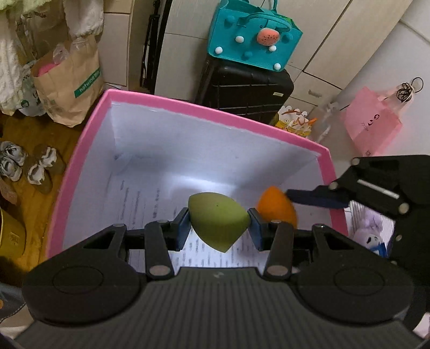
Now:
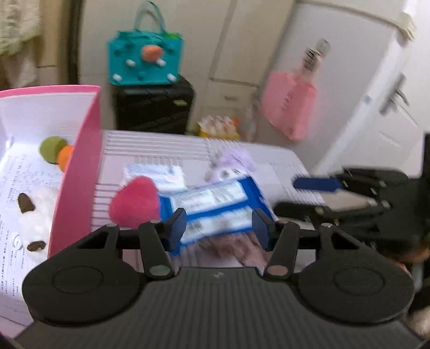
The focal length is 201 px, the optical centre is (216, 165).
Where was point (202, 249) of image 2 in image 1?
hidden
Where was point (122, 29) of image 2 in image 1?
out of view
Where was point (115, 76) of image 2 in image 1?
[217, 48]
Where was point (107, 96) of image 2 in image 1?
[190, 61]
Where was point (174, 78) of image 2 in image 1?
[279, 67]
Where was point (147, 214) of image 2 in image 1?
hidden
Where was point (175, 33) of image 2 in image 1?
[286, 16]
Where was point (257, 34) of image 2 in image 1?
[359, 42]
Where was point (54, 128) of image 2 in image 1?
[222, 168]
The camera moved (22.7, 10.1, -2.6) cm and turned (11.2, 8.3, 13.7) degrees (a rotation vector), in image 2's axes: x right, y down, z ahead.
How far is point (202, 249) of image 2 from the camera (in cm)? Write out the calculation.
In image 1: hidden, so can't triangulate
Depth by eye ≈ 22.0 cm
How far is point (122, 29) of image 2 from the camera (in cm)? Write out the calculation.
In image 1: out of view, so can't triangulate
Depth by eye ≈ 64.8 cm
